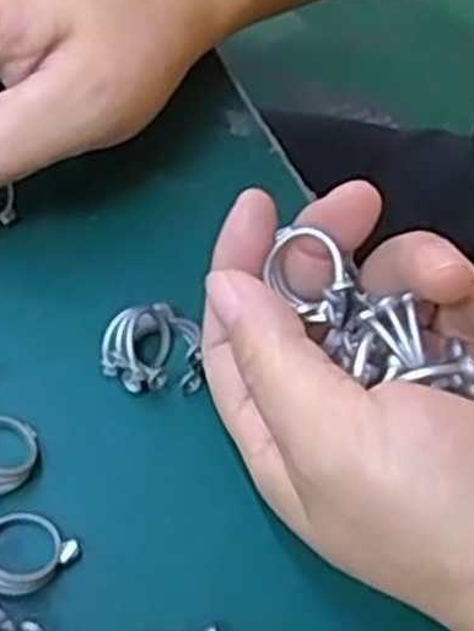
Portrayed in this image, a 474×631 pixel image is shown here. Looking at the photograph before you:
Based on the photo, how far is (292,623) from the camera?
0.787ft

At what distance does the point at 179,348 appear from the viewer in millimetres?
272

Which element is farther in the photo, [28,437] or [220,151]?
[220,151]

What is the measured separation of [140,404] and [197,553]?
0.143ft

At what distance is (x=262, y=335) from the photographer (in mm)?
216

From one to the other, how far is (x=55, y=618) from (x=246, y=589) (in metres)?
0.048

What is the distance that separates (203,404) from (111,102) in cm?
8.7

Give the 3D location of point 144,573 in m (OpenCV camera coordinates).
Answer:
(-0.024, 0.066, 0.245)

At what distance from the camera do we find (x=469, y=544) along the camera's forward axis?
188 millimetres

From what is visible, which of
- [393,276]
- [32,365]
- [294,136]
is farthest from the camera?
[294,136]

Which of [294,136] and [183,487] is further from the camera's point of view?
[294,136]

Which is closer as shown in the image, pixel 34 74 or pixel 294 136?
pixel 34 74

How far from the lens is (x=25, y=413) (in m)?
0.260

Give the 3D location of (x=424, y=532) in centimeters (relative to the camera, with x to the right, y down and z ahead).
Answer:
(3.7, 4.3, 19.1)

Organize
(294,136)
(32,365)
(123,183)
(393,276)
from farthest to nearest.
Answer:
(294,136), (123,183), (32,365), (393,276)

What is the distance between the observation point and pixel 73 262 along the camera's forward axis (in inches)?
11.19

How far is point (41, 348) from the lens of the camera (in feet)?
0.886

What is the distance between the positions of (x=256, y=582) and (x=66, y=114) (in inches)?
5.20

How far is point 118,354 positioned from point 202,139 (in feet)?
0.287

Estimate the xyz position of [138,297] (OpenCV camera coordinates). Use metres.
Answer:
(-0.029, -0.005, 0.279)

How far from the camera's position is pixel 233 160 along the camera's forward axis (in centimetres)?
30.5

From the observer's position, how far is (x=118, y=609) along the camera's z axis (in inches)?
9.45
